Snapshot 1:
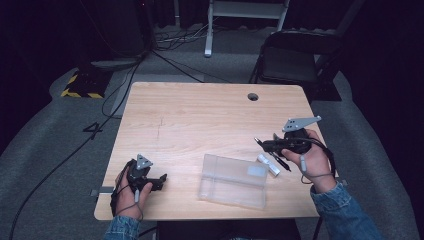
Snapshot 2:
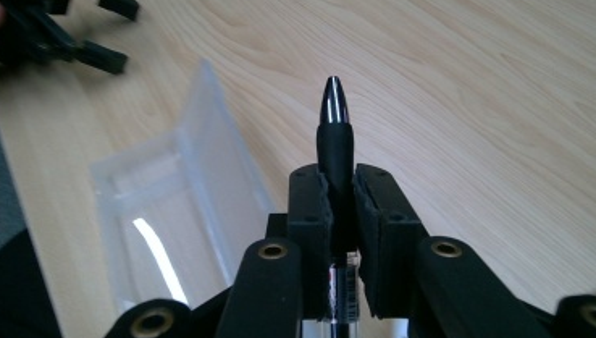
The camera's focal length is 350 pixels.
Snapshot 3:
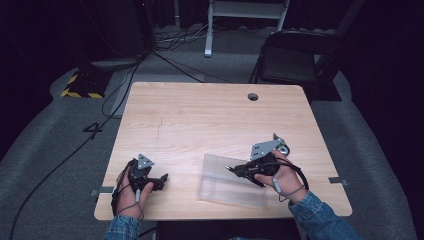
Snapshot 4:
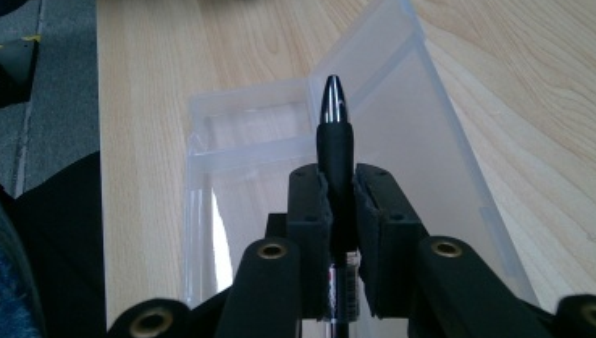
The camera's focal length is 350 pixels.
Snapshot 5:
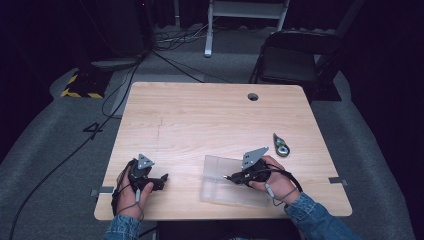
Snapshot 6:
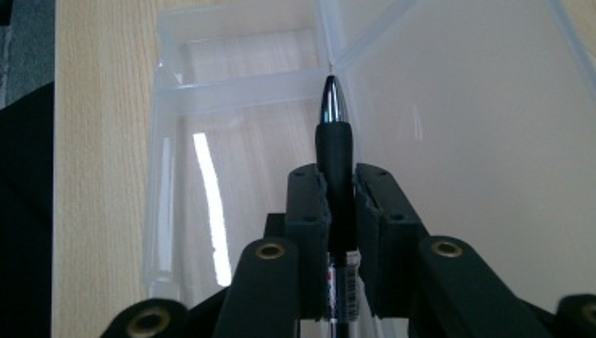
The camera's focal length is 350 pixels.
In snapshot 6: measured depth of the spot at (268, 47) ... 6.6 inches
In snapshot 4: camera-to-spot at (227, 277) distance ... 6.8 inches
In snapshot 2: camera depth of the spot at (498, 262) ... 9.0 inches
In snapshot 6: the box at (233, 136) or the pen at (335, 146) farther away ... the box
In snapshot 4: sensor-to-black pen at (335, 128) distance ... 3.8 inches
